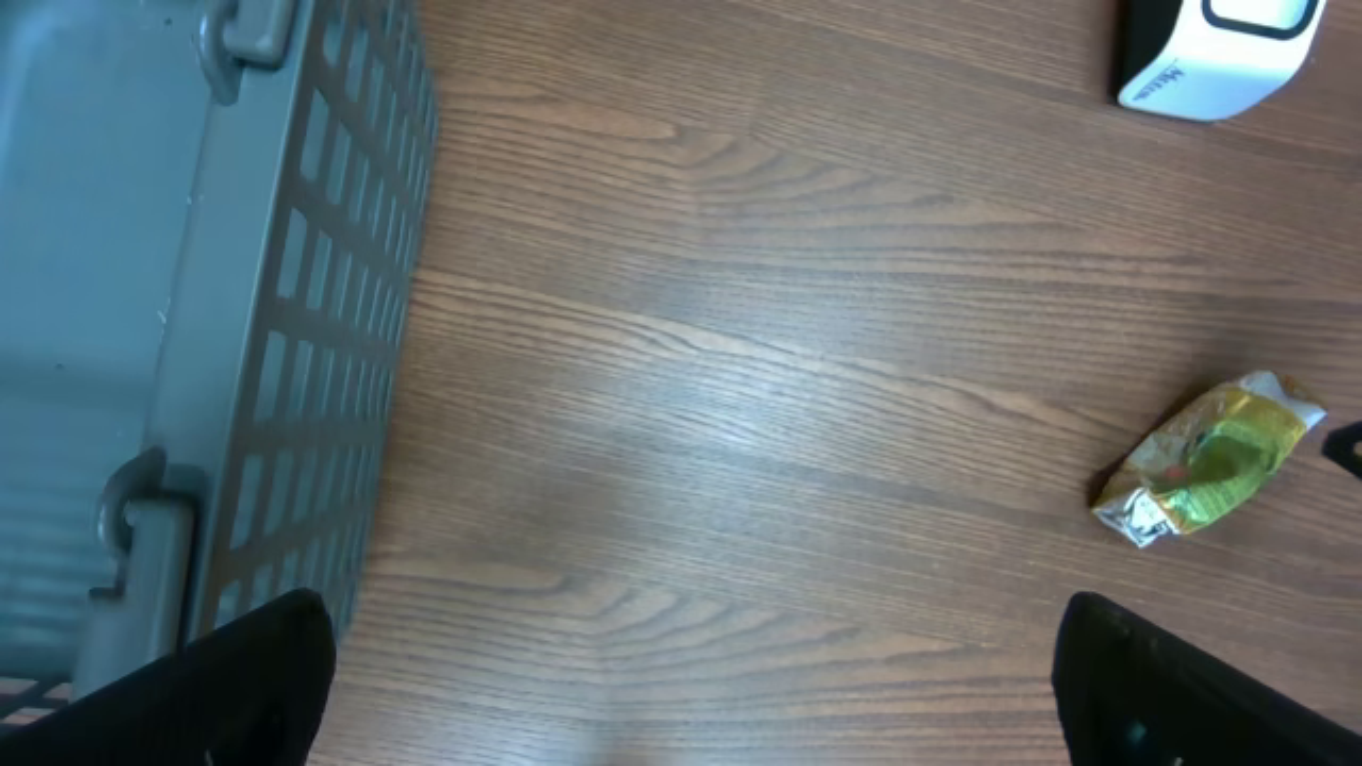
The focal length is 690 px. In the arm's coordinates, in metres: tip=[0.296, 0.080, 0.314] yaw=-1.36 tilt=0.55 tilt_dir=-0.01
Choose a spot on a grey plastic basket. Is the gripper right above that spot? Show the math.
Grey plastic basket: at (216, 177)
Spot straight below the gripper: (613, 483)
Gap right in the picture ≈ -0.107 m
Gap up in the picture ≈ 0.090 m
Picture right, in the arm's axes = (cos(yaw), sin(yaw)) = (cos(-1.36), sin(-1.36)) = (0.209, -0.978)
Picture up, in the arm's axes = (-sin(yaw), cos(yaw)) = (0.978, 0.209)
Move = gap right * picture right + gap up * picture up = -0.107 * (0.209, -0.978) + 0.090 * (0.978, 0.209) = (0.066, 0.123) m
New position = tip + move = (0.296, 0.080) + (0.066, 0.123) = (0.362, 0.203) m
Length of the move = sqrt(0.066^2 + 0.123^2) = 0.140 m
Lined up (within 0.02 m)? 0.140 >= 0.02, so no
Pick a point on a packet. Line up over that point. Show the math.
Packet: at (1203, 464)
Spot straight below the gripper: (613, 483)
Gap right in the picture ≈ 0.353 m
Gap up in the picture ≈ 0.012 m
Picture right, in the arm's axes = (cos(yaw), sin(yaw)) = (cos(-1.36), sin(-1.36)) = (0.209, -0.978)
Picture up, in the arm's axes = (-sin(yaw), cos(yaw)) = (0.978, 0.209)
Move = gap right * picture right + gap up * picture up = 0.353 * (0.209, -0.978) + 0.012 * (0.978, 0.209) = (0.086, -0.343) m
New position = tip + move = (0.296, 0.080) + (0.086, -0.343) = (0.382, -0.263) m
Length of the move = sqrt(0.086^2 + (-0.343)^2) = 0.354 m
Lined up to begin with (within 0.02 m)? 0.354 >= 0.02, so no
